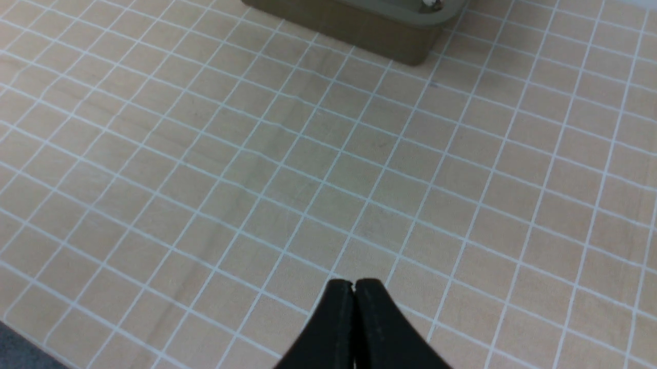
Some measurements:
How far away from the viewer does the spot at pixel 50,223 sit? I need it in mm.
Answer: 451 mm.
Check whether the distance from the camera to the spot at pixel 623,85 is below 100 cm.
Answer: Yes.
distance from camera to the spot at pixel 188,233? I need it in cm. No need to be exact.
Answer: It's about 44 cm away.
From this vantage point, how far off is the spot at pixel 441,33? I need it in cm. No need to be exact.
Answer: Estimated at 54 cm.
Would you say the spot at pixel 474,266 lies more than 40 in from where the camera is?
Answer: No.
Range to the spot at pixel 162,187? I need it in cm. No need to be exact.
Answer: About 46 cm from the camera.
